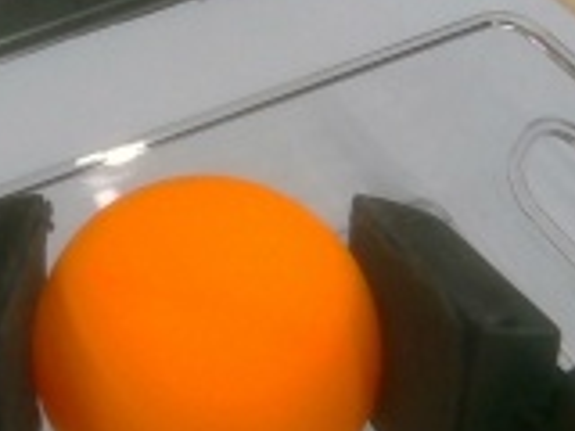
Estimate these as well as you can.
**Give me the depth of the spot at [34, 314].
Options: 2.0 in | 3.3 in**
3.3 in

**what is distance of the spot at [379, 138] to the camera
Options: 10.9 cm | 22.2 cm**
22.2 cm

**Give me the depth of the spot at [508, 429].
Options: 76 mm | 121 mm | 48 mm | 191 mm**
76 mm

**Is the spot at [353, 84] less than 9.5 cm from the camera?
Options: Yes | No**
No

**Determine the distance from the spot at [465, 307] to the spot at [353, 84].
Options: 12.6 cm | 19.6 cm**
12.6 cm

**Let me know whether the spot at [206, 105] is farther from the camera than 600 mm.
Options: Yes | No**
No

